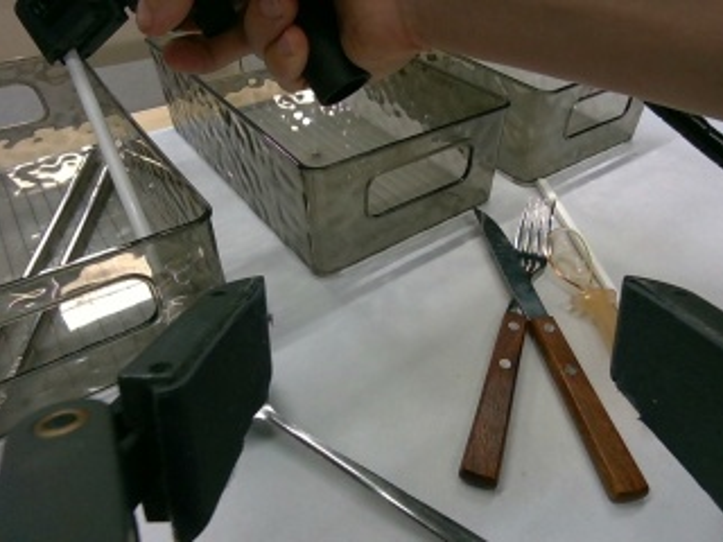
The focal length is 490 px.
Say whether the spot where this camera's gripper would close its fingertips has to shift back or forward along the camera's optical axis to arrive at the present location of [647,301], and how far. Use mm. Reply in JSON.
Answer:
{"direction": "back", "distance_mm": 29}

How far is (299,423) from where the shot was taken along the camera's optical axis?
229mm

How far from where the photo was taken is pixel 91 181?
38.5cm

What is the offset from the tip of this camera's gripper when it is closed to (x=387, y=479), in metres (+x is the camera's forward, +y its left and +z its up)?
(0.095, 0.008, -0.081)

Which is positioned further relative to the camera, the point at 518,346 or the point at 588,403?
the point at 518,346

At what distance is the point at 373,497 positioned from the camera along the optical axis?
202 mm

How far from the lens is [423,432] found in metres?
0.22

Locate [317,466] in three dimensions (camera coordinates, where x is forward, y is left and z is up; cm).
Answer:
(21.3, 1.9, -8.4)

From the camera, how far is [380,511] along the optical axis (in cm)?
19.7

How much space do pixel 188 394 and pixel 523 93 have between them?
335mm

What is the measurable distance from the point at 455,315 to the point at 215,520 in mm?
154

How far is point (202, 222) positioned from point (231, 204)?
147 mm

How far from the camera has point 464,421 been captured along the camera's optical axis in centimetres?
22.6

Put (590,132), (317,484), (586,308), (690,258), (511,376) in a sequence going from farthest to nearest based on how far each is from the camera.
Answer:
(590,132) → (690,258) → (586,308) → (511,376) → (317,484)

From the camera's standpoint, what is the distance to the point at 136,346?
23.9 centimetres

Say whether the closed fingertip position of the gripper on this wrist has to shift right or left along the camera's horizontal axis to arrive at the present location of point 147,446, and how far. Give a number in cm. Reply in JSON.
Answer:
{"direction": "left", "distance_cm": 4.8}

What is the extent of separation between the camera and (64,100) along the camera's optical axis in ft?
1.30

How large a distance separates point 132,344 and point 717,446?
0.759ft

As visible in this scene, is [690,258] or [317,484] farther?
[690,258]

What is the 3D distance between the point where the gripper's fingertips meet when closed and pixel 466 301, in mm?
178

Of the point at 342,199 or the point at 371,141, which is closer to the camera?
the point at 342,199

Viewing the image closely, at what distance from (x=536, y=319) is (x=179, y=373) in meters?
0.22

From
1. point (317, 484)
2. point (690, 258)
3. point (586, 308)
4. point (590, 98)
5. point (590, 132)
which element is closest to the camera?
point (317, 484)

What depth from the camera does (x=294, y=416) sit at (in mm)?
232

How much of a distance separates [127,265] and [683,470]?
25.4cm

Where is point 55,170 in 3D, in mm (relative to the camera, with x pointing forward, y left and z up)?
(398, 235, 78)

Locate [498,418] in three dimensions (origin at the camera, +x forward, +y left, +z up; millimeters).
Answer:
(215, -62, -66)
